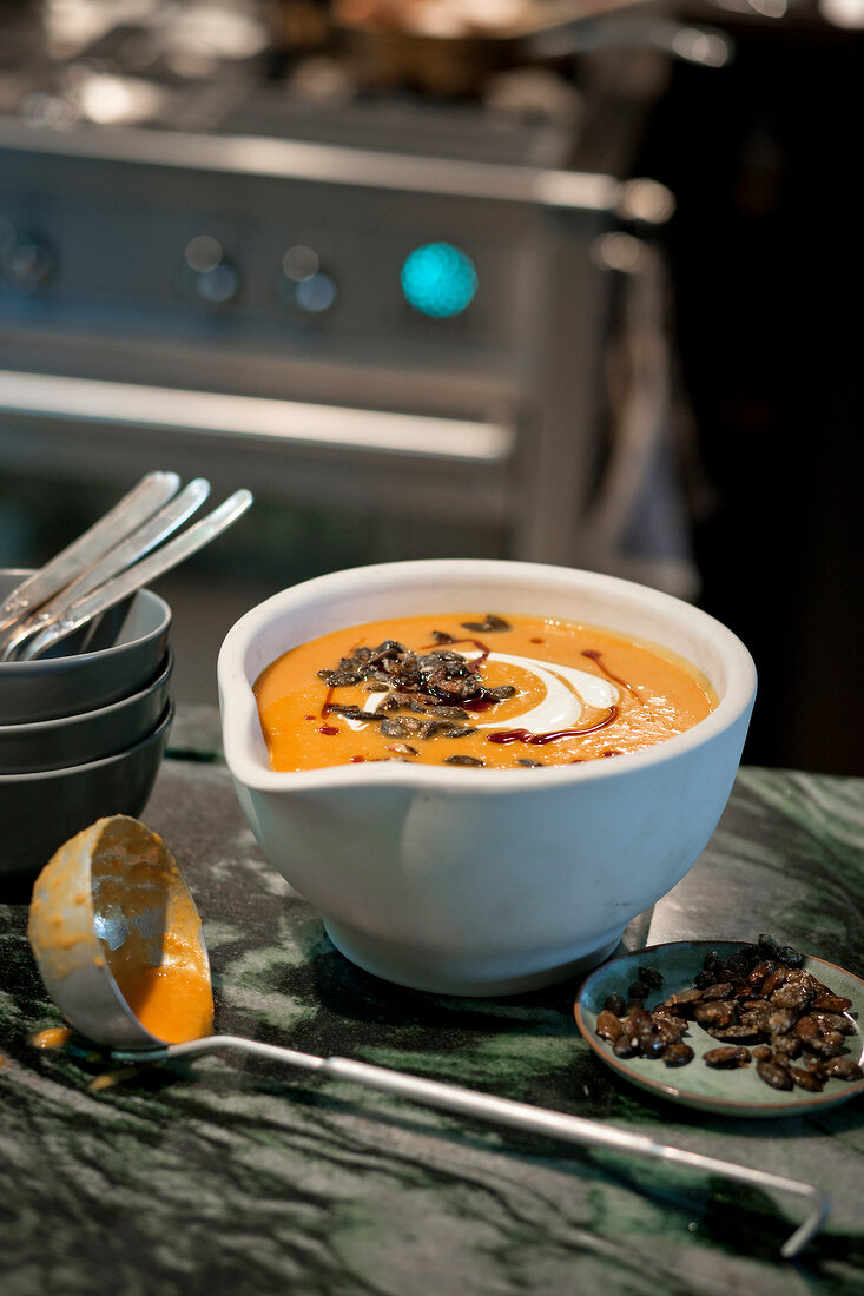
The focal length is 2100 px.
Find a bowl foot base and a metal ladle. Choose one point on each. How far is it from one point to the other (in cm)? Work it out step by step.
Bowl foot base: pixel (467, 969), depth ≈ 81.9 cm
Metal ladle: pixel (139, 932), depth ≈ 83.4 cm
Difference in the image plane ≈ 13.0 cm
Depth difference = 83.4 - 81.9 = 1.5 cm
Distance = sqrt(difference in the image plane^2 + depth difference^2) = sqrt(13.0^2 + 1.5^2) = 13.1 cm
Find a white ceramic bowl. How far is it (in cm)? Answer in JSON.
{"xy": [482, 828], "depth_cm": 76.2}
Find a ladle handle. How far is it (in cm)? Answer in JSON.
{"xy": [518, 1118], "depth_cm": 74.1}
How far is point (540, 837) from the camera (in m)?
0.77
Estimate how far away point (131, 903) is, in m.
0.84
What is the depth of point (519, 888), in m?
0.78
